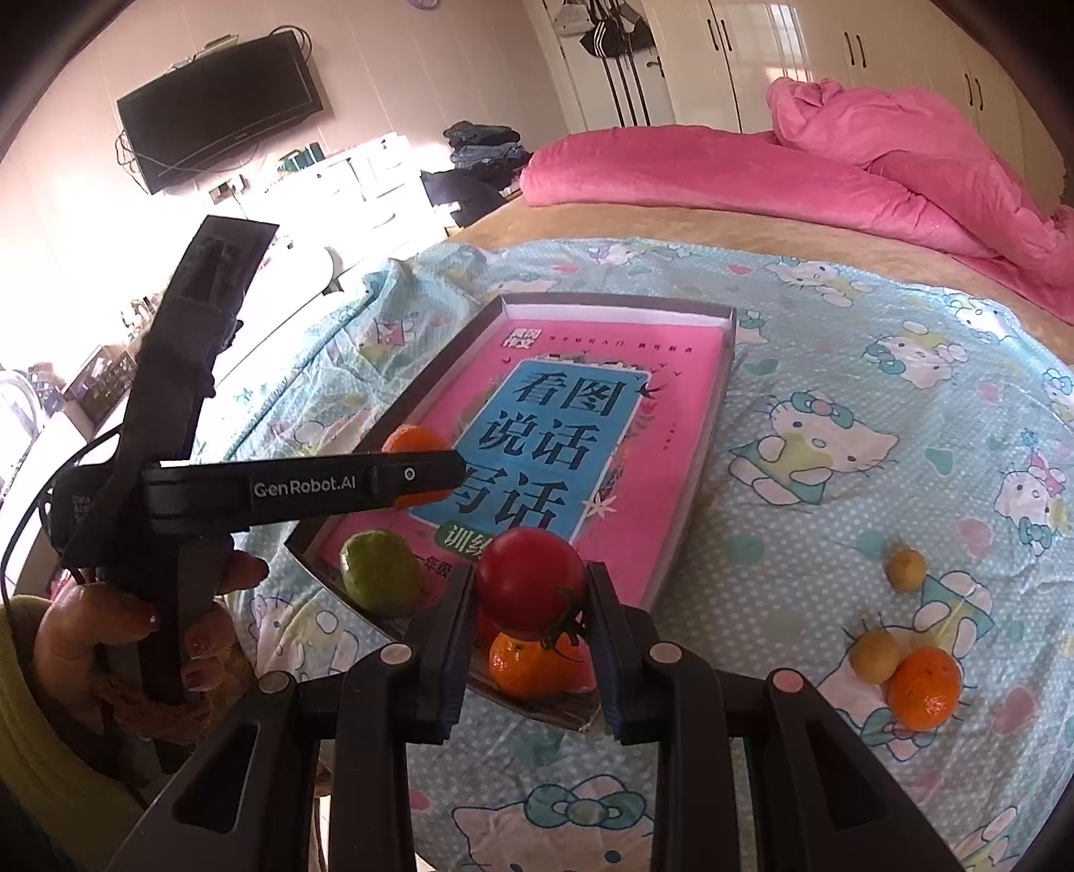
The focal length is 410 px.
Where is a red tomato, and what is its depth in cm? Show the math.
Pixel: (531, 576)
Edge pixels: (530, 528), (530, 640)
Apparent size = 640 - 528 = 112 px
Physical size ≈ 3.1 cm
Depth = focal length * physical size / apparent size = 410 * 3.1 / 112 = 11.3 cm
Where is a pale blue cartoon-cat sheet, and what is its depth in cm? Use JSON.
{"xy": [885, 413], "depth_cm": 21.5}
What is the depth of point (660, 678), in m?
0.072
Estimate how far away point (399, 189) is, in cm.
121.2
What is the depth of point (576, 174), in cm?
65.1
